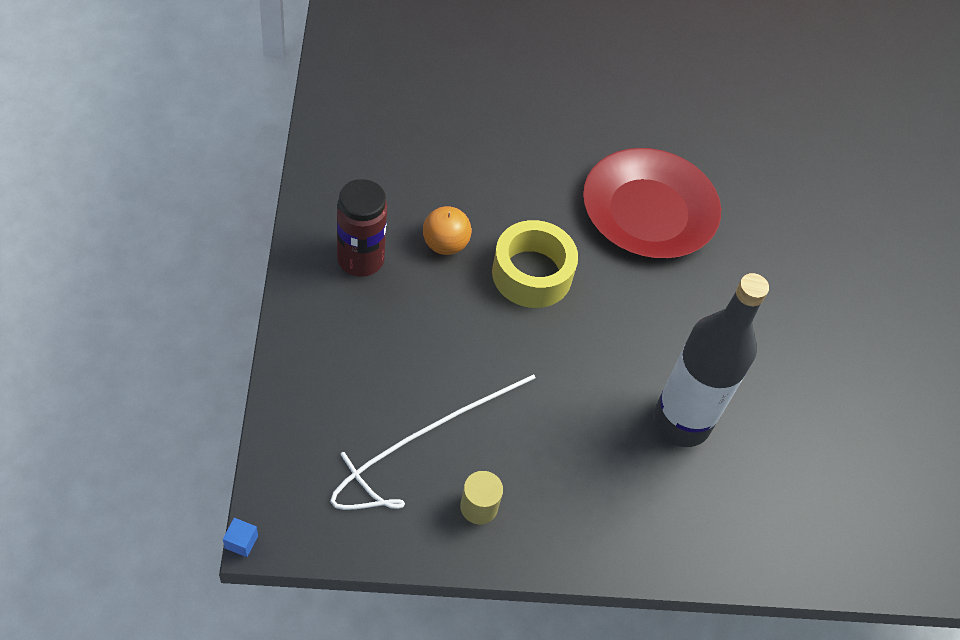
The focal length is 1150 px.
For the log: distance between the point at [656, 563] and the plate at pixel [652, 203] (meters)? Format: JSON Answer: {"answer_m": 0.53}
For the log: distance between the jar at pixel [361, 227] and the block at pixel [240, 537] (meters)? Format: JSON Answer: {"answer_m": 0.40}
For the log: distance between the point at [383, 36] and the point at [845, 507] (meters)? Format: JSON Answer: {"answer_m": 0.96}
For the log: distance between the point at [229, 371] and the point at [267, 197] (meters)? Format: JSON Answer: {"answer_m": 0.42}
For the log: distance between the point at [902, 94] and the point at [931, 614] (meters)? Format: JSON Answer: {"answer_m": 0.85}
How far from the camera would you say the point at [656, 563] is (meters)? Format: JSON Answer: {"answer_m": 1.34}
